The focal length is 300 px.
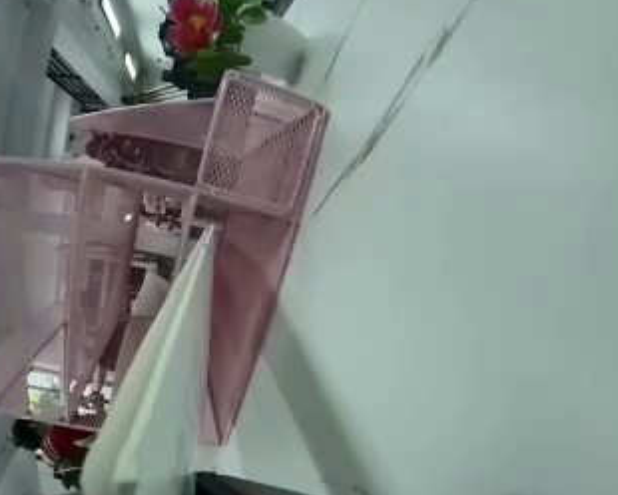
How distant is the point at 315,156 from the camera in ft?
0.815

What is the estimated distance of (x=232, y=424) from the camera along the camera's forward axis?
257 millimetres

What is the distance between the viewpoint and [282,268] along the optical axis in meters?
0.254

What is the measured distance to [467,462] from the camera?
81mm

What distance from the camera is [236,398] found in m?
0.258

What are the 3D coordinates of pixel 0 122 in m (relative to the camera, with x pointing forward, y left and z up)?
(2.099, 2.953, 1.592)

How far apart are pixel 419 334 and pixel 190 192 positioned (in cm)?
18.2

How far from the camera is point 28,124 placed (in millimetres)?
2346

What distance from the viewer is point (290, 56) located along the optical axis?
31.2cm

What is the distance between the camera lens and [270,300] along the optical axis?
0.256m

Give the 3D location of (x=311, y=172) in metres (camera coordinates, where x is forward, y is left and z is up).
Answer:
(0.250, -0.003, 0.058)

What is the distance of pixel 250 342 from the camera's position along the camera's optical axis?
25.8cm

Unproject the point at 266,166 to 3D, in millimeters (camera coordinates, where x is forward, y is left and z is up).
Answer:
(244, 31, 64)
